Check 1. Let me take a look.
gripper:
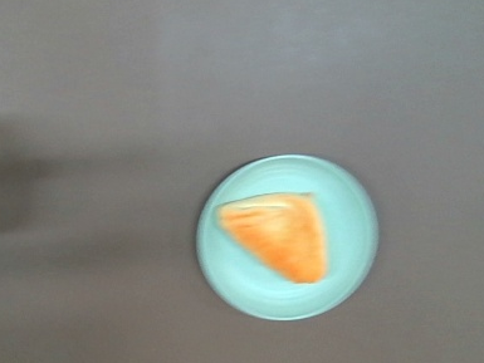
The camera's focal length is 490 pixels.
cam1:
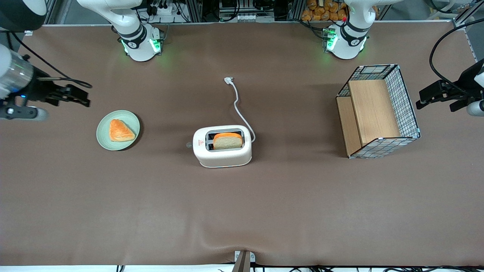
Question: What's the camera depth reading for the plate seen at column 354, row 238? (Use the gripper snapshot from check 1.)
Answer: 22.6 inches

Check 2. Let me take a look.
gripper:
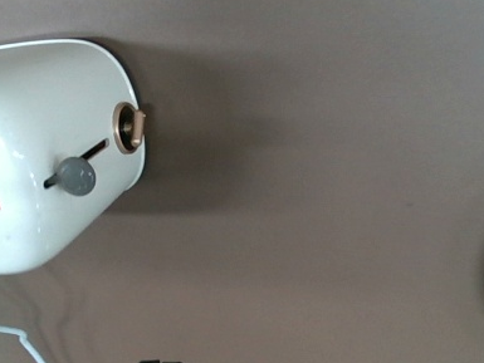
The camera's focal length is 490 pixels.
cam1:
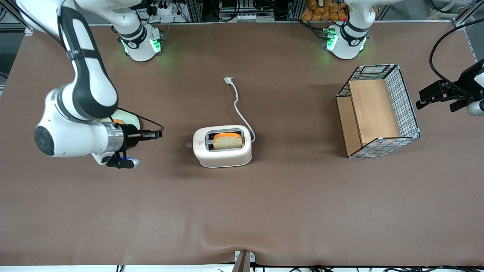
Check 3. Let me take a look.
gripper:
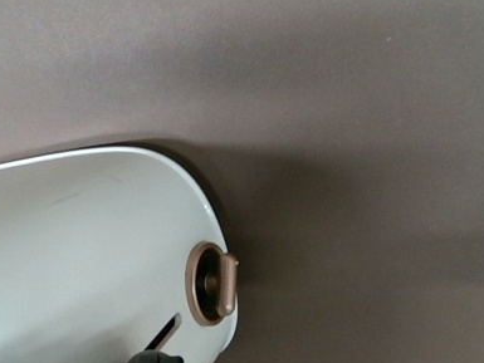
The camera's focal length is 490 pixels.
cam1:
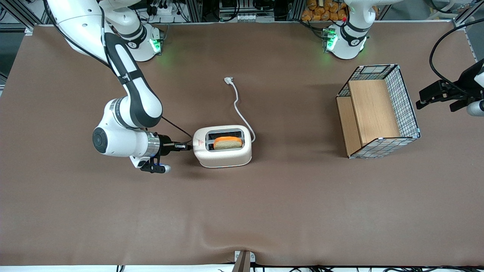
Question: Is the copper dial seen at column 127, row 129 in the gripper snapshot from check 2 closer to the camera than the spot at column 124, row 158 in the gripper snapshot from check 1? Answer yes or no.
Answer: Yes

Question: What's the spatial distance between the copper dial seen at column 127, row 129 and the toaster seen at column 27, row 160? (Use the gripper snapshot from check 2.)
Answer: 4.3 inches

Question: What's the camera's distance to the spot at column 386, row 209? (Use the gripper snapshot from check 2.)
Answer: 15.5 inches

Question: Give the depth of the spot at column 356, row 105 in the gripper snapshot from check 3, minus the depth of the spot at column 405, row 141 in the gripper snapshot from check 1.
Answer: -13.8 inches

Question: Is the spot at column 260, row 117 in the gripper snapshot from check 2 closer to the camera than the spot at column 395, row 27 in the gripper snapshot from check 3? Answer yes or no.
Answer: No

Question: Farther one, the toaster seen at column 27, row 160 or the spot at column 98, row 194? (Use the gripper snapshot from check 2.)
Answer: The spot at column 98, row 194

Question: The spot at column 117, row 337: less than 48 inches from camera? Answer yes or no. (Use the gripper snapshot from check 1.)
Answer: Yes

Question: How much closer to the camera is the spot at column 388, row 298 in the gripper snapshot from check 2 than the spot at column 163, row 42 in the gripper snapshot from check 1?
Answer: 4.2 inches

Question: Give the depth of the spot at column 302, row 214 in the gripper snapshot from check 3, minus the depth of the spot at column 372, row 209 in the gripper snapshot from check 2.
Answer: -5.9 inches

